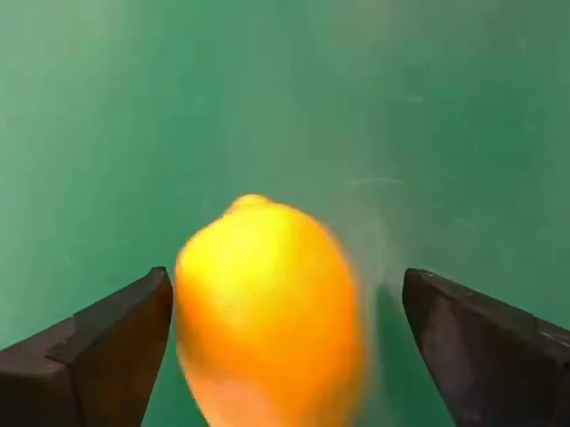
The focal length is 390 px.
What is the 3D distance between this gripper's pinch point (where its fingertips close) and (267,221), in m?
0.019

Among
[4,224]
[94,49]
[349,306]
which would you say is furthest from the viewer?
[94,49]

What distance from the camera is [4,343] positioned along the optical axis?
0.385ft

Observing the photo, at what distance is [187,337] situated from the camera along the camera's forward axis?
0.101m

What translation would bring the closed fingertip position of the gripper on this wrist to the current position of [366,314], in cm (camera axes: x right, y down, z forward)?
(2.3, 1.1, 1.1)

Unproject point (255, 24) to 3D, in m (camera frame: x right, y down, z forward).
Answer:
(-0.012, -0.077, 0.156)

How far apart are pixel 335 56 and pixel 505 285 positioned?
0.327ft

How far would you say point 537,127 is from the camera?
140mm

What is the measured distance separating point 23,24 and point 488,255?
205mm

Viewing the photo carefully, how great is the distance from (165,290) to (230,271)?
1.7 cm

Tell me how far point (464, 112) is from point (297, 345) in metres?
0.103

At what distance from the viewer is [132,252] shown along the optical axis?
12.7 cm

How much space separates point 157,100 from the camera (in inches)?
5.71

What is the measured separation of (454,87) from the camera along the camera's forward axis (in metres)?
0.145

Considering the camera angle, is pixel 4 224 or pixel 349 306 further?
pixel 4 224

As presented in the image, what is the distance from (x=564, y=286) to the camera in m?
0.123

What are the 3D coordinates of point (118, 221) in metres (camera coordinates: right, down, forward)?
(-0.059, 0.003, 0.130)

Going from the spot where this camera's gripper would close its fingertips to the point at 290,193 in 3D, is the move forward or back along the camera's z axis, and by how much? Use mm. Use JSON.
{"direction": "forward", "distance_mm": 23}

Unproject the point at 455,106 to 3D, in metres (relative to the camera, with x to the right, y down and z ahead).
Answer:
(0.061, -0.039, 0.143)

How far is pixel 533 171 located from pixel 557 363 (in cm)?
9.1

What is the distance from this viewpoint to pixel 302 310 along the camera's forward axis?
99mm

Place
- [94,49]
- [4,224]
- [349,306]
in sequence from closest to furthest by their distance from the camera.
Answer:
1. [349,306]
2. [4,224]
3. [94,49]

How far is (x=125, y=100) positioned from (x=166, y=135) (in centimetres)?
2.4

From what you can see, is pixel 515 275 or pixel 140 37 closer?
pixel 515 275

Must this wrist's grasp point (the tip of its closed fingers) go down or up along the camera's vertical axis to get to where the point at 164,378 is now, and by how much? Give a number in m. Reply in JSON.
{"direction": "down", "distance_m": 0.031}

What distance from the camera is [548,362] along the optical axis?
6.3 centimetres
